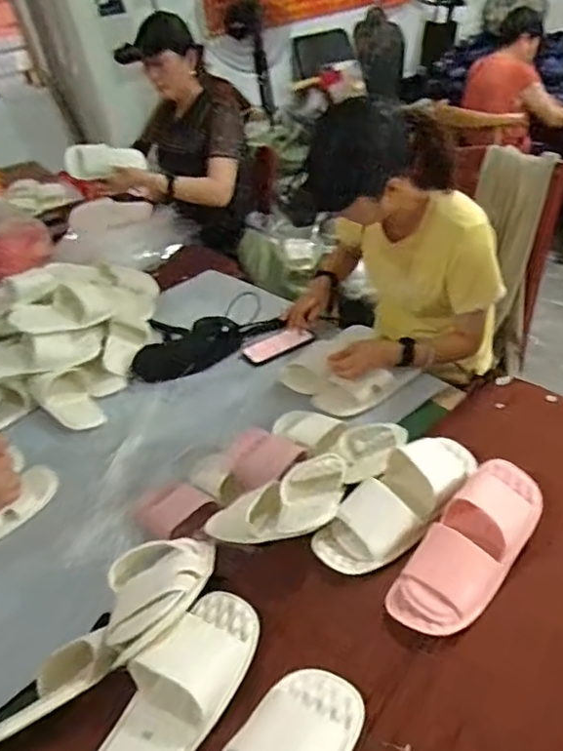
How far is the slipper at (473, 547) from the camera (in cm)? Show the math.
Edges: (522, 469), (414, 631)
True span across the view ≈ 24.0 cm
Span in pixels = sqrt((522 - 414)^2 + (631 - 469)^2) = 195 px
Focal length ≈ 580 px
Depth = focal length * true span / span in pixels = 580 * 24.0 / 195 = 71.4 cm
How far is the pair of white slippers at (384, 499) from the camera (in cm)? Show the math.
Edges: (332, 569), (459, 443)
True span across the view ≈ 24.0 cm
Span in pixels = sqrt((459 - 332)^2 + (569 - 443)^2) = 179 px
Depth = focal length * true span / span in pixels = 580 * 24.0 / 179 = 77.8 cm
